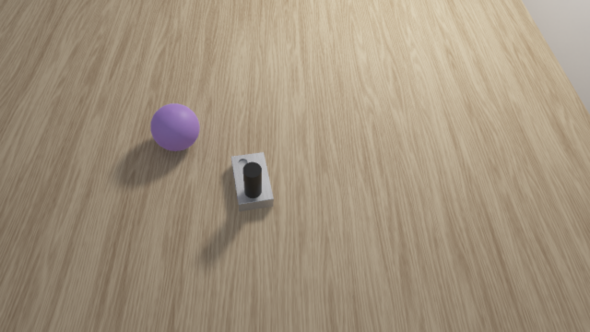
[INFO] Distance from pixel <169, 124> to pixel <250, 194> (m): 0.14 m
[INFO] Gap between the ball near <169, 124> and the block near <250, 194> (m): 0.06 m
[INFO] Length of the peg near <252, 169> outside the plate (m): 0.05 m
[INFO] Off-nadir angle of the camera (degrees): 35°
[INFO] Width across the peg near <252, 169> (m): 0.02 m
